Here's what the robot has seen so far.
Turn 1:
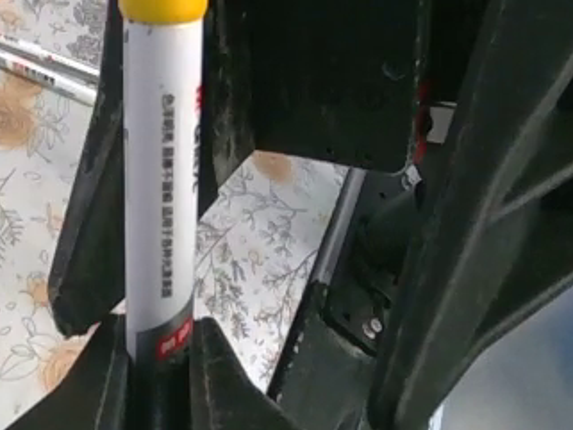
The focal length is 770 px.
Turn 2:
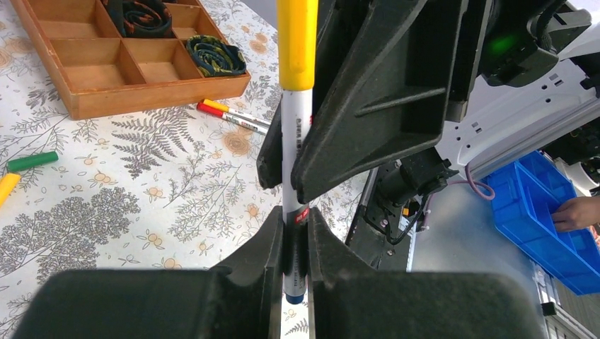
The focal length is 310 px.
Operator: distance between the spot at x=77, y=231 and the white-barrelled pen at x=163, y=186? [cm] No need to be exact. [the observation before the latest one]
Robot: 4 cm
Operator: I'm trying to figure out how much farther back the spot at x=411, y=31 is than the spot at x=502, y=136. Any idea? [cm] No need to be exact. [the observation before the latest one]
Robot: 5 cm
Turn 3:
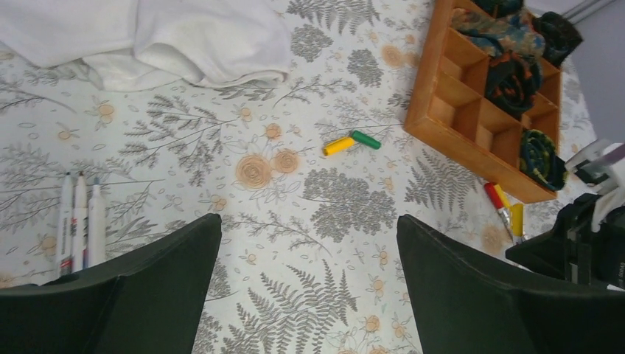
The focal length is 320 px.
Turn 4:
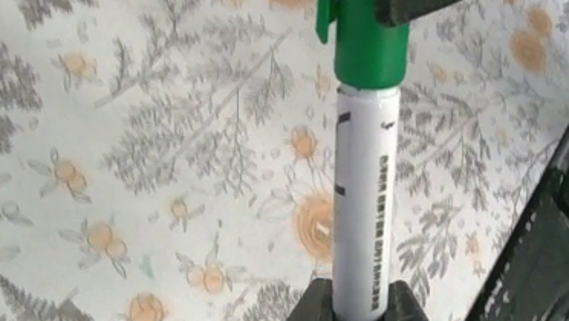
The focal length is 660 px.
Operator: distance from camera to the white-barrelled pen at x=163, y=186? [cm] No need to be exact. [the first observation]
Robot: 10 cm
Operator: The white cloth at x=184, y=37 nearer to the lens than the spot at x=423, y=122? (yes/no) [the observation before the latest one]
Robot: Yes
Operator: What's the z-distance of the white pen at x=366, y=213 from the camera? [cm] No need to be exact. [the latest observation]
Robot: 11 cm
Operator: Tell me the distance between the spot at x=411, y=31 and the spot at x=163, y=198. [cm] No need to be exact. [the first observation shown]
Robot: 8 cm
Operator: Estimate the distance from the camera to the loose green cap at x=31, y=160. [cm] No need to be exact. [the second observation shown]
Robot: 32 cm
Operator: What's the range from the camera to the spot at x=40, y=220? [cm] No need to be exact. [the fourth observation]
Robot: 33 cm
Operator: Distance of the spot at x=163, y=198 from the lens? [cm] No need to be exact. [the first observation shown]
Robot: 10 cm
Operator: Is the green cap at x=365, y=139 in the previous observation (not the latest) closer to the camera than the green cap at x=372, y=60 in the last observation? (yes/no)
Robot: No
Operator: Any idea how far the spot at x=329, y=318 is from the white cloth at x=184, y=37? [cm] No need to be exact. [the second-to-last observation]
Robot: 32 cm
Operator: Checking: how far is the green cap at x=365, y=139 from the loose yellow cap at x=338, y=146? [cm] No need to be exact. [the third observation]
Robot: 4 cm
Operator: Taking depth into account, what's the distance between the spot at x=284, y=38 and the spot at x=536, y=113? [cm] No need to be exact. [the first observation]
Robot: 7 cm
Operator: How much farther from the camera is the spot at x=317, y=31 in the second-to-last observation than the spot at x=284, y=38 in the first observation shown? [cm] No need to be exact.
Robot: 26 cm
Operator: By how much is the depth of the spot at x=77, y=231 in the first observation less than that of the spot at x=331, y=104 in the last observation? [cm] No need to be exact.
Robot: 30 cm
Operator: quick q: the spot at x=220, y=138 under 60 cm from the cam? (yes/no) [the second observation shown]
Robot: Yes
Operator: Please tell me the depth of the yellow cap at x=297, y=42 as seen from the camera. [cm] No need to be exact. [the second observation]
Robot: 8 cm
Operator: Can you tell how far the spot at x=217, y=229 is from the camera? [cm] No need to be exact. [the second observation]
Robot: 40 cm
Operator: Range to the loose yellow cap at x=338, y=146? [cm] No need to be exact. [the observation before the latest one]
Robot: 39 cm
